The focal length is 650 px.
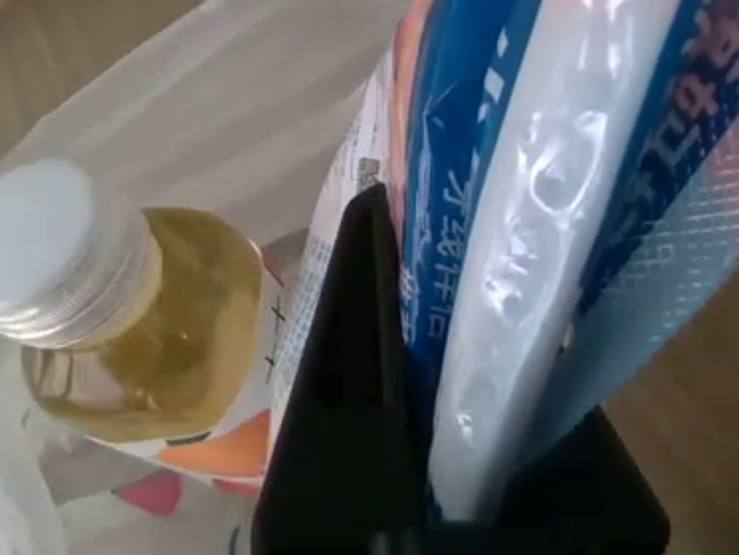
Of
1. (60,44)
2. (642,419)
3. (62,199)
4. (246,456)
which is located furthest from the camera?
(60,44)

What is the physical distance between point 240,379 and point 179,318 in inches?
0.92

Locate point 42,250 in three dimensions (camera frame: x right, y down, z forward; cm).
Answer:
(-7.4, -0.6, 14.5)

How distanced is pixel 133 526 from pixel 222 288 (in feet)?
0.56

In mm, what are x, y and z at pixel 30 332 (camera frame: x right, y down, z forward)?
(-77, 12, 146)

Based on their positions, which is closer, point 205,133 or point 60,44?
point 205,133

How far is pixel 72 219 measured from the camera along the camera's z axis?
14.6cm

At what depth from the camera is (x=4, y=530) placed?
0.659ft

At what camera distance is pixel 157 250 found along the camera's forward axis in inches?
6.32

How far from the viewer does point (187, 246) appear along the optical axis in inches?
6.64

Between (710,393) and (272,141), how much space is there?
9.39 inches

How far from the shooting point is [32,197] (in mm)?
150

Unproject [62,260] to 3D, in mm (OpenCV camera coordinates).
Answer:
(-69, -4, 143)

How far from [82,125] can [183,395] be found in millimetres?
182

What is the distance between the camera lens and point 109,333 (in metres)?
0.16

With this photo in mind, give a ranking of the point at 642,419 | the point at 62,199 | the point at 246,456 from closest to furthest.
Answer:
the point at 62,199 → the point at 246,456 → the point at 642,419

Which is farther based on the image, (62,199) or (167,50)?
(167,50)

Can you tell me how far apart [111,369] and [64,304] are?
0.03 m

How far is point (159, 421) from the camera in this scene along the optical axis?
6.55 inches

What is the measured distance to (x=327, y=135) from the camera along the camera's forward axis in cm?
34.5

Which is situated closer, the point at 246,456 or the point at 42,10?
the point at 246,456

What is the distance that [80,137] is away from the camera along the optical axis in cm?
29.4

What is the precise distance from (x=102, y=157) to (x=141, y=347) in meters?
0.17
